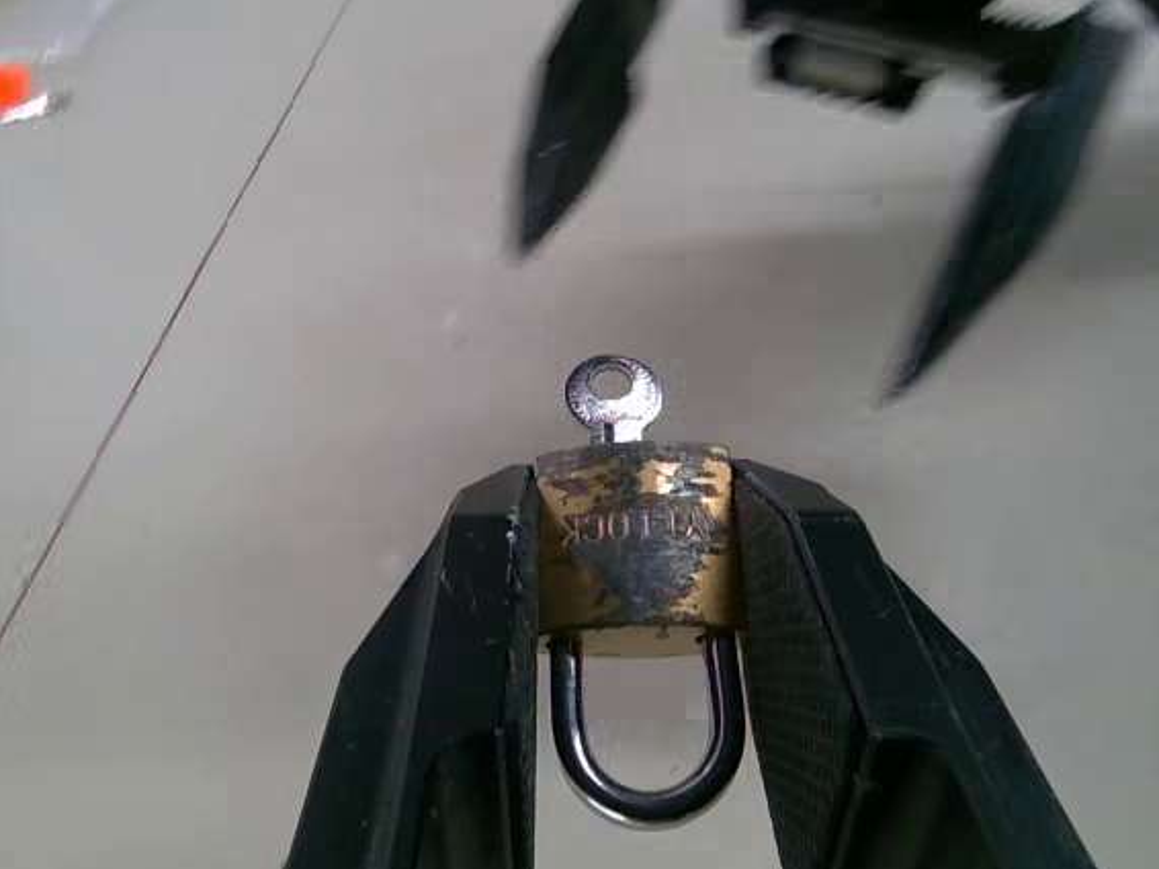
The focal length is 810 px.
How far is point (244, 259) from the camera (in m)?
0.278
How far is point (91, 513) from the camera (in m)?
0.213
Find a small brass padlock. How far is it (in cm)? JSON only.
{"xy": [639, 562], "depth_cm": 8.8}
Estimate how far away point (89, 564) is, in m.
0.202
